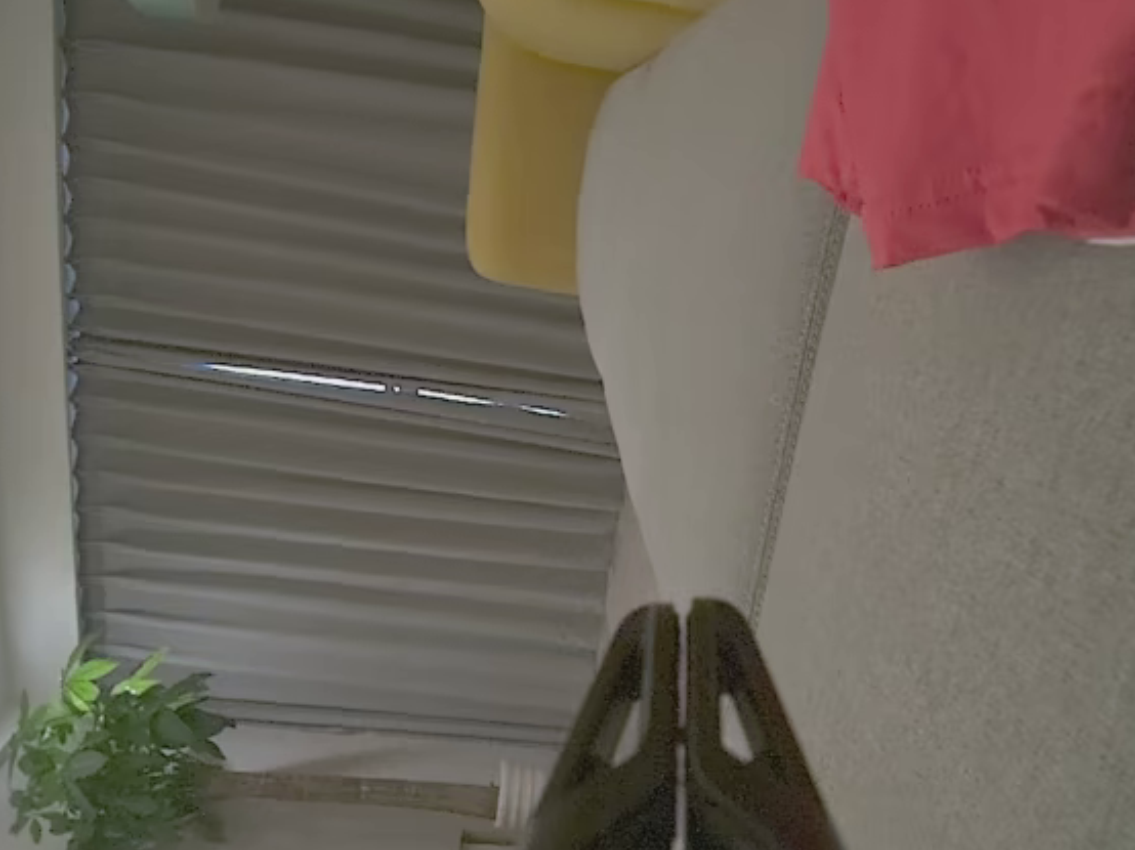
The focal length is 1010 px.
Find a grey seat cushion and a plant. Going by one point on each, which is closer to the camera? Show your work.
Grey seat cushion: at (701, 377), depth ≈ 69.9 cm
Plant: at (109, 767), depth ≈ 315.4 cm
Compare the depths: 69.9 < 315.4
Closer to the camera: grey seat cushion
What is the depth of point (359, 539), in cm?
395.1
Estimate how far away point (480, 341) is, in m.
3.696
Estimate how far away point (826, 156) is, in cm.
27.0
